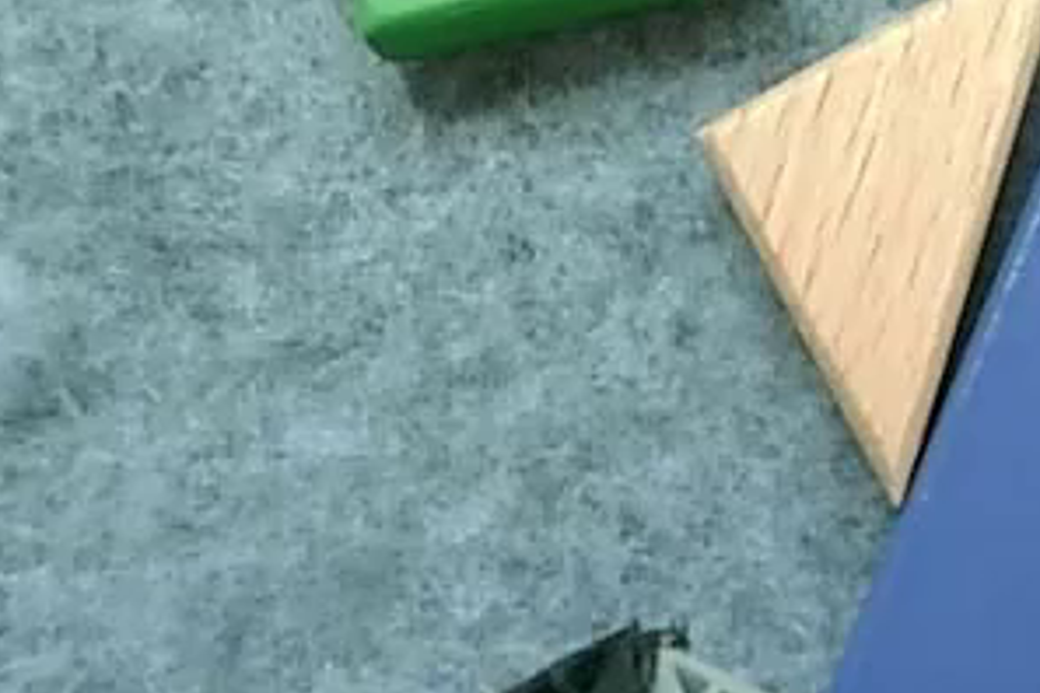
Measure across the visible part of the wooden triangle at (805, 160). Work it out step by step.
Actual size ≈ 2.3 cm
Endpoints: (707, 130), (988, 216)
Apparent size = √((988 - 707)² + (216 - 130)²) = 294 px
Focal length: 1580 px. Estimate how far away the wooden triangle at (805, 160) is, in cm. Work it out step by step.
Distance = focal length × actual size / apparent size = 1580 × 2.3 / 294 = 12.4 cm
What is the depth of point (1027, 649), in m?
0.12
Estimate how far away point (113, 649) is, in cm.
13.8
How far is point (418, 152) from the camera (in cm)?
13.8
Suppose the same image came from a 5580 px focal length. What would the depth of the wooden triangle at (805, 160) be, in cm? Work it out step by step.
Distance = focal length × actual size / apparent size = 5580 × 2.3 / 294 = 43.7 cm
